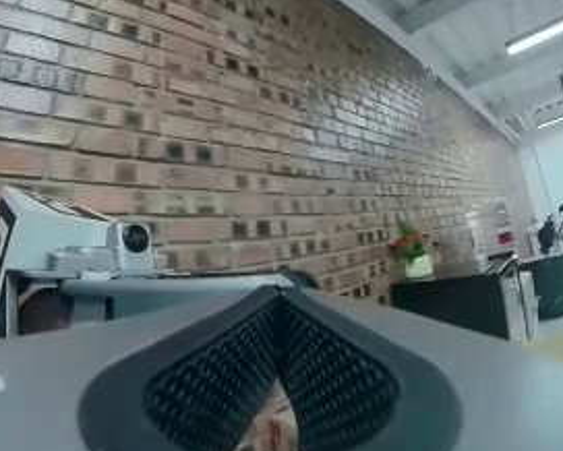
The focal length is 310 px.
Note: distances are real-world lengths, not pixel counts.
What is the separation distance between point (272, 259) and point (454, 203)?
159.1 cm

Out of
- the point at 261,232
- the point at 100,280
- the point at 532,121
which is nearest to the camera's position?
the point at 100,280

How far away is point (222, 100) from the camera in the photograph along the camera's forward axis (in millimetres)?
794

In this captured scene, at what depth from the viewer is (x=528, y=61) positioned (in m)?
2.686

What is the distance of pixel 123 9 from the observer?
607 millimetres

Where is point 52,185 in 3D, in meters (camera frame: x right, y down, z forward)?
(-0.425, -0.054, 0.512)

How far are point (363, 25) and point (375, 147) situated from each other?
80.2 centimetres

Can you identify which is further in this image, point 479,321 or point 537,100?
point 537,100

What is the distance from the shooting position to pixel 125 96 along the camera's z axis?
614mm

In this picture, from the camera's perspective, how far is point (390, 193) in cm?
133.8

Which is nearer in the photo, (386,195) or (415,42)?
(386,195)

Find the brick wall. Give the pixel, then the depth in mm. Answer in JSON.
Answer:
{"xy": [147, 112], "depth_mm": 649}

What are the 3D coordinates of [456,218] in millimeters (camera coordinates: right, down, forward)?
(1118, -5, 1894)

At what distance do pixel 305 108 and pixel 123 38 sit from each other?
0.630m

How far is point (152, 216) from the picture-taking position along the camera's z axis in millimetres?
642

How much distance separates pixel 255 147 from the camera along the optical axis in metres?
0.854

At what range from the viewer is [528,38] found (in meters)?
1.858

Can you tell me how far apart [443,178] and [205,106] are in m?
1.664
